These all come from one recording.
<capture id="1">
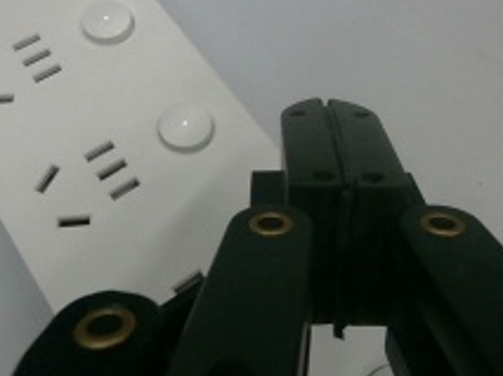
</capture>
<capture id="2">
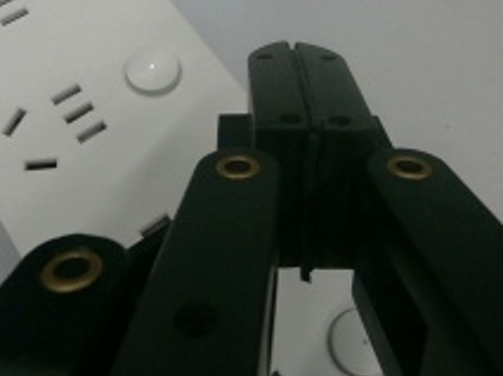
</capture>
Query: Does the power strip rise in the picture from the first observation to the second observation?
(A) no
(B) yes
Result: B
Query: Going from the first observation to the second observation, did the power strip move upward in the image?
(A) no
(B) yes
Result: B
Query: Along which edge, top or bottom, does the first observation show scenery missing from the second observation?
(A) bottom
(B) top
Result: B
